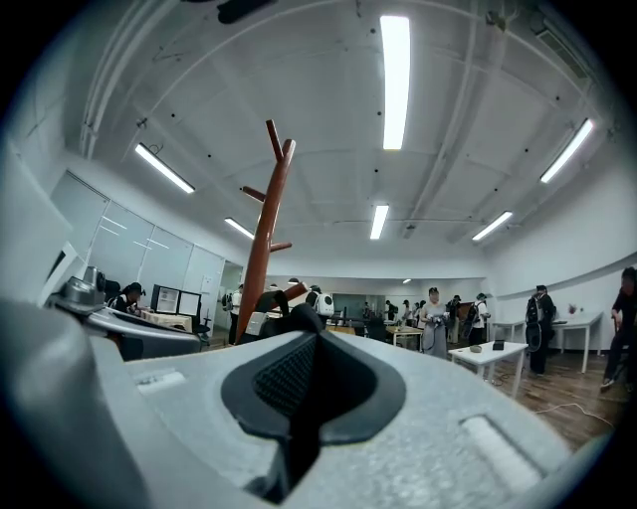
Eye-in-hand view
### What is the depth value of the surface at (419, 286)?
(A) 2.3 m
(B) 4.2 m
B

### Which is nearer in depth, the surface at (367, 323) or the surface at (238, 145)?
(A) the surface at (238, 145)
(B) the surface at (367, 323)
A

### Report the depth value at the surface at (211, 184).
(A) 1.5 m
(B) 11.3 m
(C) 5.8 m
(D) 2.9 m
D

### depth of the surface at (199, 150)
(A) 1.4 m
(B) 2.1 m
B

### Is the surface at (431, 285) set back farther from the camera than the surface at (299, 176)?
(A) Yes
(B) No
A

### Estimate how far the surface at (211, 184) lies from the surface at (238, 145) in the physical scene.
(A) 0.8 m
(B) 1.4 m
B

